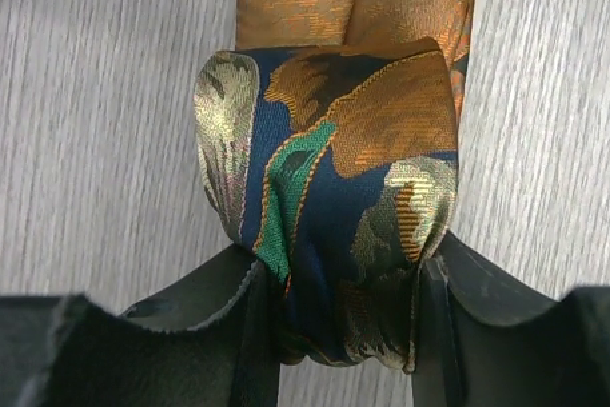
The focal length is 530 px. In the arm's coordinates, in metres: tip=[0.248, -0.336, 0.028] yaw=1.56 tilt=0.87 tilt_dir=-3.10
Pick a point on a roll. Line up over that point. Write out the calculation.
Roll: pixel (338, 162)
Going straight down, the gripper lands at: (352, 208)
Gap right in the image: about 0.001 m
Gap up in the image: about 0.015 m
Image right, in the arm's axes = (cos(yaw), sin(yaw)) = (cos(1.56), sin(1.56)) = (0.011, 1.000)
Image up, in the arm's axes = (-sin(yaw), cos(yaw)) = (-1.000, 0.011)
Move = gap right * image right + gap up * image up = 0.001 * (0.011, 1.000) + 0.015 * (-1.000, 0.011) = (-0.015, 0.001) m
New position = tip + move = (0.248, -0.336) + (-0.015, 0.001) = (0.233, -0.335) m
Distance to move = sqrt((-0.015)^2 + 0.001^2) = 0.015 m
Lined up before the move (within 0.02 m)? 0.015 < 0.02, so yes
